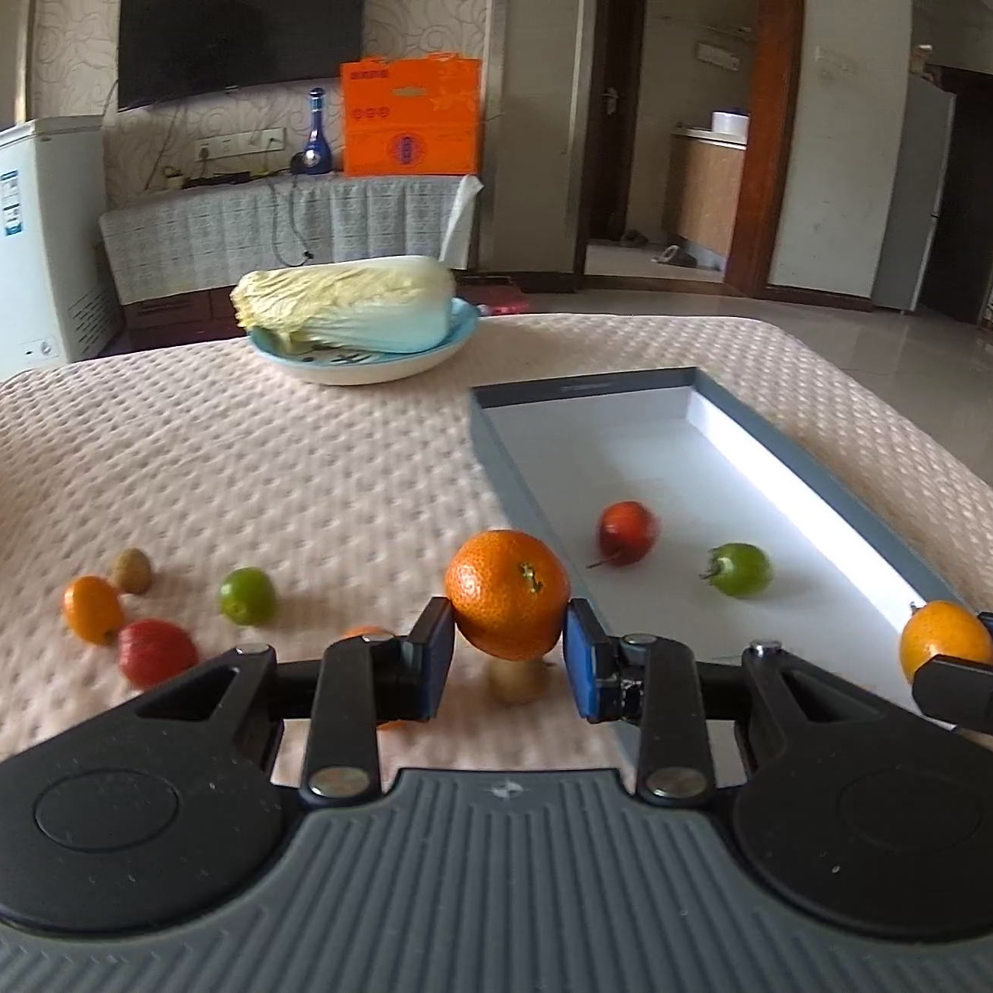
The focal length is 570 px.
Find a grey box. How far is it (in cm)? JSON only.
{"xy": [512, 474], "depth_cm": 28.2}
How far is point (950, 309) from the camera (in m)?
3.030
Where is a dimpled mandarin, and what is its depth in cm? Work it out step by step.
Location: (509, 594)
Opposite edges: (488, 655), (521, 531)
Apparent size = √((521 - 488)² + (655 - 531)²) = 128 px
True size ≈ 3.5 cm
Distance = focal length × true size / apparent size = 570 × 3.5 / 128 = 15.6 cm
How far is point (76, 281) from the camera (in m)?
1.332
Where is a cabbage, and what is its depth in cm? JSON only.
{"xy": [351, 315], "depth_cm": 43.8}
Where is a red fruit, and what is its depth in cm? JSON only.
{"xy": [158, 651], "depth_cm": 19.1}
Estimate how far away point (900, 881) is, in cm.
3.6
